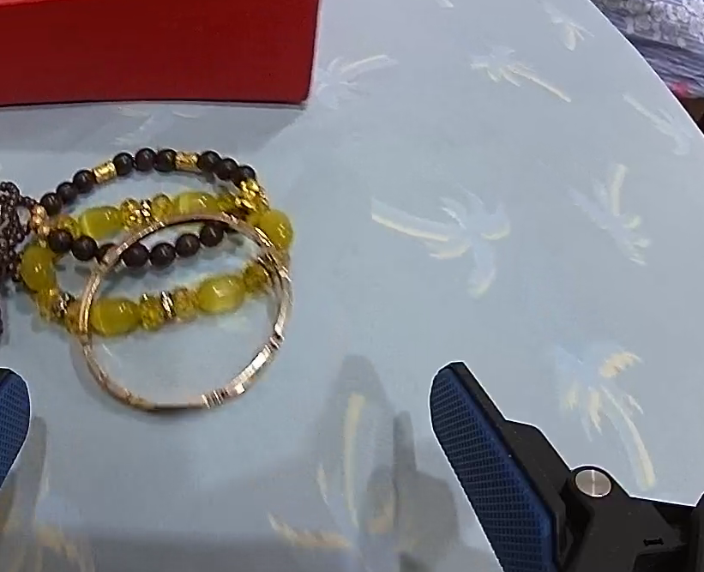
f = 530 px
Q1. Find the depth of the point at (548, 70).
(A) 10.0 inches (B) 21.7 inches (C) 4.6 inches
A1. A

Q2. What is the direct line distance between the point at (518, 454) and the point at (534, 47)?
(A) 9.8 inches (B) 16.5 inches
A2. A

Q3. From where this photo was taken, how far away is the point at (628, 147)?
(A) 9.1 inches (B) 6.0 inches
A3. A

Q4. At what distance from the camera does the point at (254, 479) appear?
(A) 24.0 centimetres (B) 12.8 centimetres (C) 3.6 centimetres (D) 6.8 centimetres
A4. B

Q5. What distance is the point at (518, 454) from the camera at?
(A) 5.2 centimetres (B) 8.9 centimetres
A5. B

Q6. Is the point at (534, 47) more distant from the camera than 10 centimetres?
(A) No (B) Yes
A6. B

